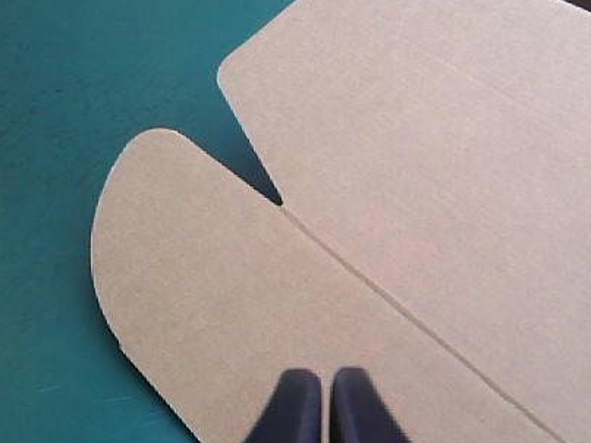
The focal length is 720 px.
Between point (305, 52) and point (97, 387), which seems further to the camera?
point (305, 52)

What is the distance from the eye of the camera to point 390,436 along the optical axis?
9.5cm

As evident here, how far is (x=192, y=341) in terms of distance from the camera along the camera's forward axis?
0.328 m

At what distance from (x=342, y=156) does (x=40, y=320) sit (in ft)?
0.537

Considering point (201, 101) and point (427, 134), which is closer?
point (427, 134)

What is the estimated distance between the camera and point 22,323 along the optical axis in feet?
1.116

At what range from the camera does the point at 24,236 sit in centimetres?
37.8

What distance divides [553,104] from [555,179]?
4.1 cm

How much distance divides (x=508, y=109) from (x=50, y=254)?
238 mm

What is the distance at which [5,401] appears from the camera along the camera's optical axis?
0.312 m

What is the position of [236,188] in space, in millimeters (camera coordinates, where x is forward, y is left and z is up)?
(360, 29, 16)

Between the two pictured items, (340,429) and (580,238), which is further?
(580,238)

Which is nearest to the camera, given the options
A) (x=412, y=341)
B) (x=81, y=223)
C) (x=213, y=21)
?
(x=412, y=341)

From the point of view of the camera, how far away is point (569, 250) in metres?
0.308

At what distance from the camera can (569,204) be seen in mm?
317

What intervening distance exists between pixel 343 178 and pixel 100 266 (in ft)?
0.424

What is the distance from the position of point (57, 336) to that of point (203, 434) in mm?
86

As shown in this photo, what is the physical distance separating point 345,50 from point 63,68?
7.92 inches

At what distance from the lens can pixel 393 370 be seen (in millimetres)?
298

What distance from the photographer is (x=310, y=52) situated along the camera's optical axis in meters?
0.401

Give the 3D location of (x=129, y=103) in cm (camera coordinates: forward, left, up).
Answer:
(46.3, 10.5, 7.5)

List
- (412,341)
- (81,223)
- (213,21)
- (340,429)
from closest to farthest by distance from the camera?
1. (340,429)
2. (412,341)
3. (81,223)
4. (213,21)

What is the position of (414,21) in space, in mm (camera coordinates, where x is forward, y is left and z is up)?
(391, -64, 108)
